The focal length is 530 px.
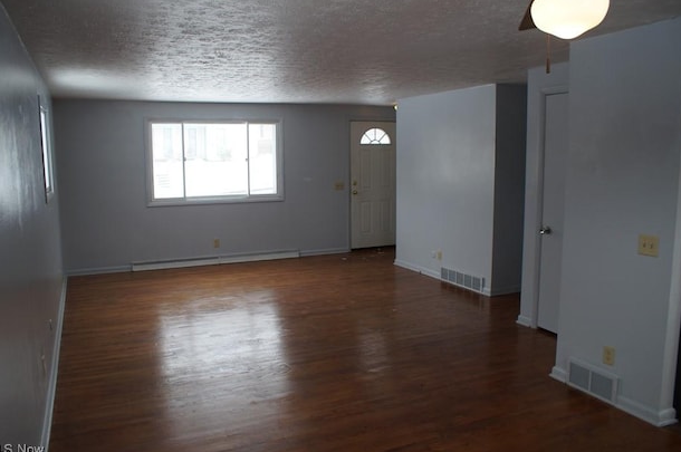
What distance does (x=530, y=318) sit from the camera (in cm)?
479

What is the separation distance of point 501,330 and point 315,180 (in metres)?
4.26

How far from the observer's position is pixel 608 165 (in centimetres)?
332

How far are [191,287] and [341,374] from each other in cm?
311

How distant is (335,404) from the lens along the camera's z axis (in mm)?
3320

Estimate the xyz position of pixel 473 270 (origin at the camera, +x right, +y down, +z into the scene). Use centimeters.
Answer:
(150, 50, 598)

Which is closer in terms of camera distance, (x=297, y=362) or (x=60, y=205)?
(x=297, y=362)

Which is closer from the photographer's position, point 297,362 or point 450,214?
point 297,362

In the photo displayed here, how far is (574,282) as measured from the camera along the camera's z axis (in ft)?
11.8

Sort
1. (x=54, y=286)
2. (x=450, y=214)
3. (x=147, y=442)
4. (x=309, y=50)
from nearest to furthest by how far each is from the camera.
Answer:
(x=147, y=442) → (x=309, y=50) → (x=54, y=286) → (x=450, y=214)

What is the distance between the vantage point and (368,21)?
9.23 feet

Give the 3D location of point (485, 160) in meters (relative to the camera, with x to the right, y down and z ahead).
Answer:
(1.55, -0.71, 5.72)

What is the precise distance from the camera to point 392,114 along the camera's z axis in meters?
8.50

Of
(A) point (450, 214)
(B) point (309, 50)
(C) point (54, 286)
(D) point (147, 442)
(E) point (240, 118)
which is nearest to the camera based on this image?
(D) point (147, 442)

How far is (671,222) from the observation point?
9.75 feet

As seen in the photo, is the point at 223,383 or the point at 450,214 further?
the point at 450,214

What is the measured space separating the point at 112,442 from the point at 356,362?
1754 millimetres

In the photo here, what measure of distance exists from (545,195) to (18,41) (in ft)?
13.1

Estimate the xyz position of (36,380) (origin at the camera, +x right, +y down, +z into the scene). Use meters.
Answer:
(-1.52, 0.77, 2.65)

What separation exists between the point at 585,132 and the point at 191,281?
4.83 meters

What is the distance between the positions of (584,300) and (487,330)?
1.29 m

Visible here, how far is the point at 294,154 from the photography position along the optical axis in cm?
801

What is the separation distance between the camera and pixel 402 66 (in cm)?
426
